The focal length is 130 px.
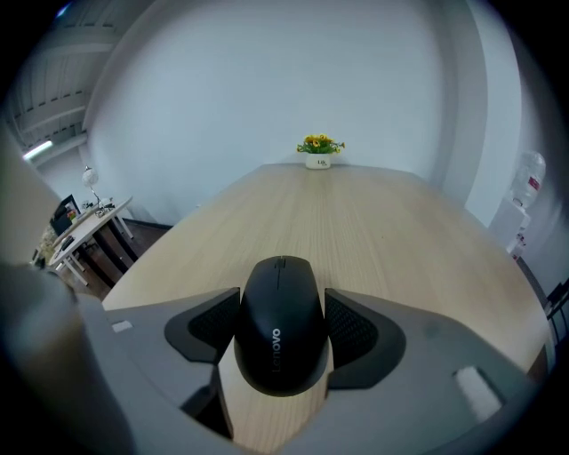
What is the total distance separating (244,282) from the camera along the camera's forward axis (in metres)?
0.164

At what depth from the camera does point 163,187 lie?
1088 mm

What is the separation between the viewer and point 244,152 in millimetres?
794

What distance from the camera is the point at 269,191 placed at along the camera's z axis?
1.387ft

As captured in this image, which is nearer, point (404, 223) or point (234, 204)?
point (404, 223)

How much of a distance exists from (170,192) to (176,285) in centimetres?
146.7

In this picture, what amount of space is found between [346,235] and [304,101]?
2.502 feet

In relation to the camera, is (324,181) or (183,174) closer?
(324,181)

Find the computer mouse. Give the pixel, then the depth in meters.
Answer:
(279, 322), 0.079 meters

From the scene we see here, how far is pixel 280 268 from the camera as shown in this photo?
11.4cm

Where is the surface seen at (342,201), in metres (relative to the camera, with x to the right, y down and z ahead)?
(0.150, -0.064, 0.333)

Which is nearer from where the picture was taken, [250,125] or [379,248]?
[379,248]

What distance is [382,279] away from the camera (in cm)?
14.7

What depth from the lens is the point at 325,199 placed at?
13.63 inches

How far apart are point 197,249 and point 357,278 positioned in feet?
0.868

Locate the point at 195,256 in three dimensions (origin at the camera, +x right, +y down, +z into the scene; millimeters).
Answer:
(-158, 54, 207)

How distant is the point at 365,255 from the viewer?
0.183 metres

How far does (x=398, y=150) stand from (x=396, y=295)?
0.893m
